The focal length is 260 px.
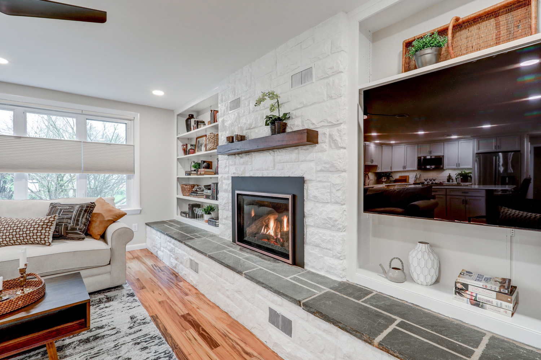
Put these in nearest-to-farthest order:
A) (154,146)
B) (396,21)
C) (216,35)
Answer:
1. (396,21)
2. (216,35)
3. (154,146)

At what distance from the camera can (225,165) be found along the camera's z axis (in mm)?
3061

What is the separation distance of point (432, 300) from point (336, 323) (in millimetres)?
607

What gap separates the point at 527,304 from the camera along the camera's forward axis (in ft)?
4.39

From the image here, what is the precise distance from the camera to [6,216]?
8.87 ft

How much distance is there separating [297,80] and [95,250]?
101 inches

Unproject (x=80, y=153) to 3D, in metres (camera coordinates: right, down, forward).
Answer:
(-2.75, -0.39, 3.70)

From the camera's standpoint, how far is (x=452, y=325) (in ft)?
4.36

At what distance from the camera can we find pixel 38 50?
7.79 ft

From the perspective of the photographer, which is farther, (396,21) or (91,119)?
(91,119)

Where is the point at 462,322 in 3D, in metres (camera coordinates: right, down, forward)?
(1.03, 0.77, 1.37)

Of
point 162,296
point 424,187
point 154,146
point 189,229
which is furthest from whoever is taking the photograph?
point 154,146

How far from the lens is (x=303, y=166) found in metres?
2.11

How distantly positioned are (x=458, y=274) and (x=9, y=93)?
5.05 meters

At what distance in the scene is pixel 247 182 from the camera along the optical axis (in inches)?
105

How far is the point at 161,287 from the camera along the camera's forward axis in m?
2.77

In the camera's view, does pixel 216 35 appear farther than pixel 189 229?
No

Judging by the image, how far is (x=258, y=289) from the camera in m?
1.90

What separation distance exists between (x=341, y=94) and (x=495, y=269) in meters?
1.41

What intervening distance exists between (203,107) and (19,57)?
83.7 inches

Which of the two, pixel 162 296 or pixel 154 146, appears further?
pixel 154 146

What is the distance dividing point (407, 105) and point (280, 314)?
1.59 meters

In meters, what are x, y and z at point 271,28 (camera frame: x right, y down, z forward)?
(0.01, -1.23, 2.06)
